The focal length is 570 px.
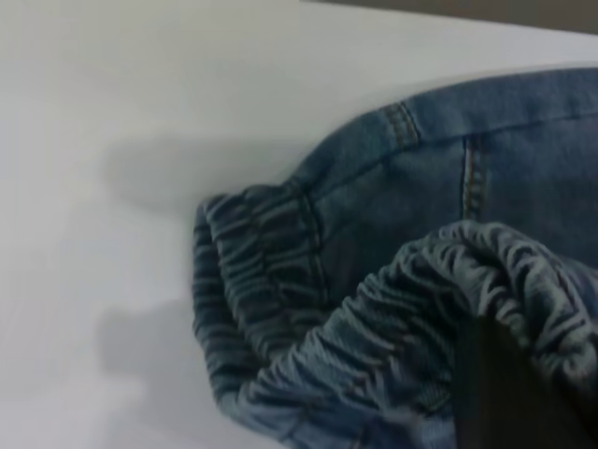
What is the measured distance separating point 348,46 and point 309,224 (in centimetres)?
8.6

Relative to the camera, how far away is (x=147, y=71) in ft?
0.807

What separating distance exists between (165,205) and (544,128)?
178 millimetres

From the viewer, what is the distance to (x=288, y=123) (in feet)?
0.841

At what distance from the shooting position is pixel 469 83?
10.60 inches

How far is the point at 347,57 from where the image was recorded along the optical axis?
264 millimetres

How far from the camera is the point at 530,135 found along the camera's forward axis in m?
0.270

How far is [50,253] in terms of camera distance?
0.763 feet

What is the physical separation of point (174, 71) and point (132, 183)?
0.052 m

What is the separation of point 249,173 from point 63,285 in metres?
0.089

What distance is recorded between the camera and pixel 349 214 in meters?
0.252

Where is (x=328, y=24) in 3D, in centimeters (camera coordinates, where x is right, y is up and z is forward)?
(1.1, 9.5, 26.4)

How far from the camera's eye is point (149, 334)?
0.779 ft

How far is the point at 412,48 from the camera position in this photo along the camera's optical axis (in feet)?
0.890

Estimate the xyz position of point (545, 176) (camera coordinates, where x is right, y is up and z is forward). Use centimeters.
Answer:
(11.1, 2.6, 26.8)

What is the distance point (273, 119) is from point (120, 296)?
0.100 meters

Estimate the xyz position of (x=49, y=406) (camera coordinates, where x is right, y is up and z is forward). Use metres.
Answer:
(-0.101, -0.069, 0.228)

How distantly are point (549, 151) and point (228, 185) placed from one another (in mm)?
150
